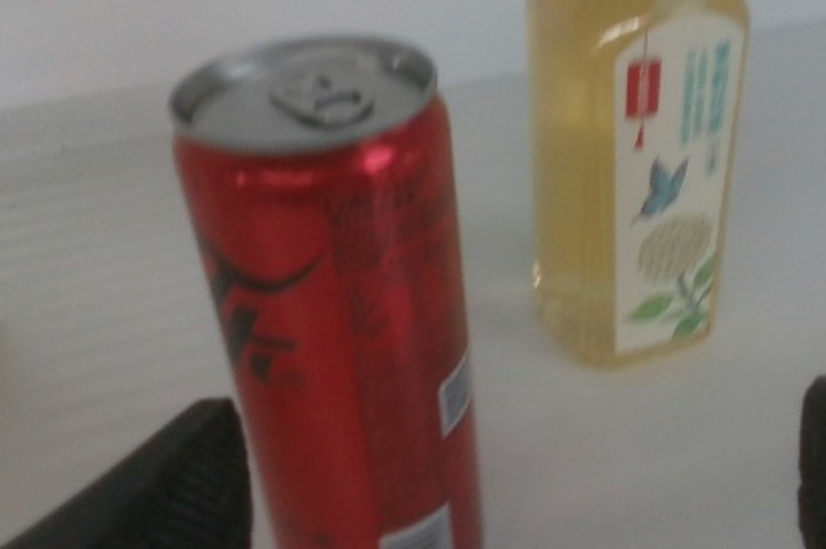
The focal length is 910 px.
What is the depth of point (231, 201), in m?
0.167
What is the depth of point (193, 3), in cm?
47.0
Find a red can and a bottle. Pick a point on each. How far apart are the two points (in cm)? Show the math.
Red can: at (309, 115), depth ≈ 16.9 cm
Bottle: at (634, 5), depth ≈ 25.8 cm
Gap across the image ≈ 8.5 cm
Depth gap = 25.8 − 16.9 = 8.9 cm
Distance = √(gap across the image² + depth gap²) = √(8.5² + 8.9²) = 12.3 cm
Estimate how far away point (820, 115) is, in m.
0.508
